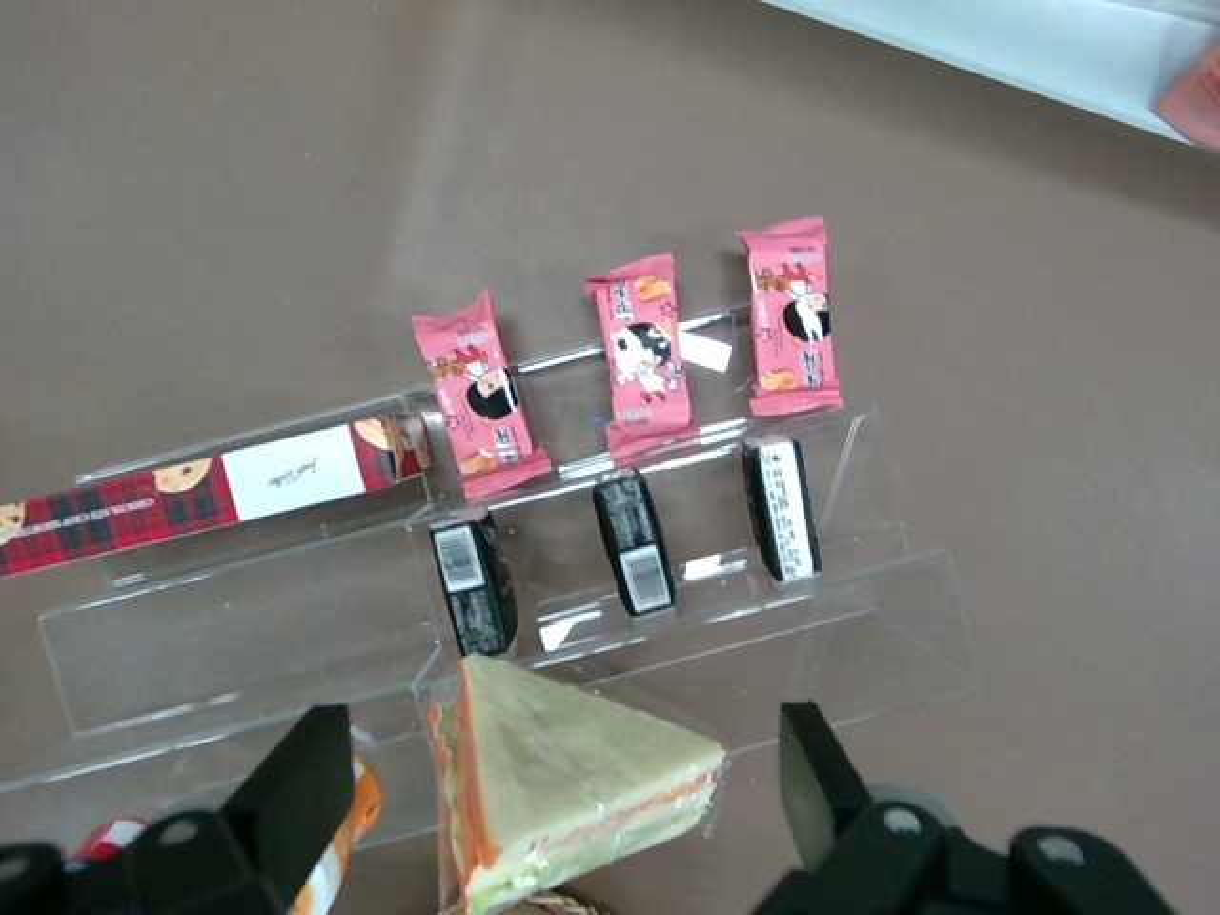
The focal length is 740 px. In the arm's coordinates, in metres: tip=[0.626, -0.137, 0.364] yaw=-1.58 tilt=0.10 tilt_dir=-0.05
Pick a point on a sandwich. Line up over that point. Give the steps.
Sandwich: pixel (565, 780)
Going straight down, the gripper lands at: (601, 545)
Offset right in the image ~ -0.015 m
Offset up in the image ~ -0.087 m
Image right, in the arm's axes = (cos(yaw), sin(yaw)) = (cos(-1.58), sin(-1.58)) = (-0.009, -1.000)
Image up, in the arm's axes = (-sin(yaw), cos(yaw)) = (1.000, -0.009)
Move = offset right * image right + offset up * image up = -0.015 * (-0.009, -1.000) + (-0.087) * (1.000, -0.009) = (-0.087, 0.016) m
Target = tip + move = (0.626, -0.137) + (-0.087, 0.016) = (0.539, -0.121) m
Length of the move = sqrt((-0.087)**2 + 0.016**2) = 0.088 m
Lined up to begin with (within 0.02 m)? 0.088 >= 0.02, so no
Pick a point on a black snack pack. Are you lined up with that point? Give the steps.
Black snack pack: pixel (630, 523)
Going straight down, the gripper lands at: (601, 545)
Offset right in the image ~ 0.015 m
Offset up in the image ~ 0.012 m
Image right, in the arm's axes = (cos(yaw), sin(yaw)) = (cos(-1.58), sin(-1.58)) = (-0.009, -1.000)
Image up, in the arm's axes = (-sin(yaw), cos(yaw)) = (1.000, -0.009)
Move = offset right * image right + offset up * image up = 0.015 * (-0.009, -1.000) + 0.012 * (1.000, -0.009) = (0.012, -0.015) m
Target = tip + move = (0.626, -0.137) + (0.012, -0.015) = (0.638, -0.152) m
Length of the move = sqrt(0.012**2 + (-0.015)**2) = 0.019 m
Lined up (within 0.02 m)? 0.019 < 0.02, so yes
